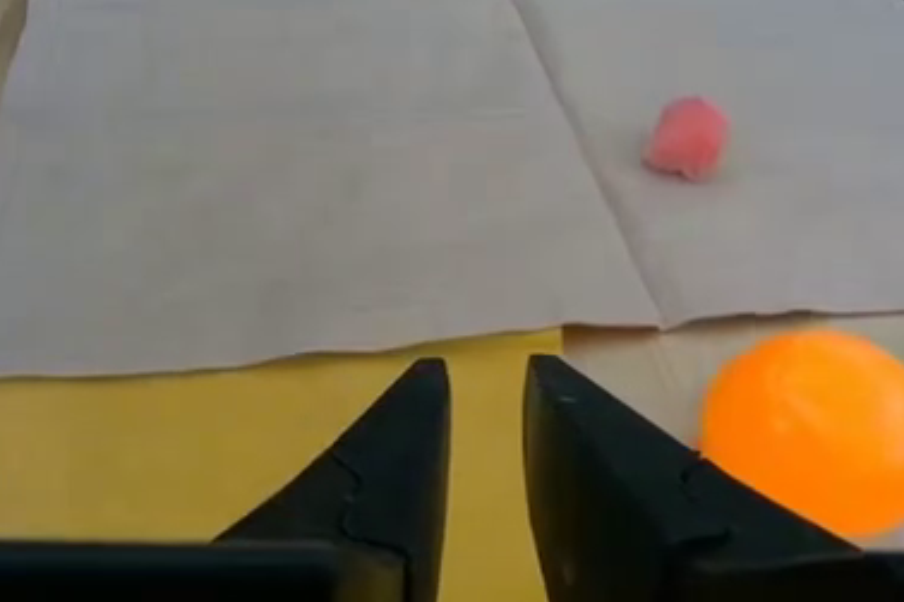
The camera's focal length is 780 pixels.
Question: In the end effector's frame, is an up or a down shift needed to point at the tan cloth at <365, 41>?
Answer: up

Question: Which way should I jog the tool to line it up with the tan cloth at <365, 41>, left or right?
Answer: left

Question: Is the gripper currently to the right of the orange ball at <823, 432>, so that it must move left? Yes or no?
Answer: no

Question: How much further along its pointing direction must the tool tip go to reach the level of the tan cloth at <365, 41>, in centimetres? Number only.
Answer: 27.5

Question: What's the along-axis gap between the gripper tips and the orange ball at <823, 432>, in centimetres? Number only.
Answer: 5.6

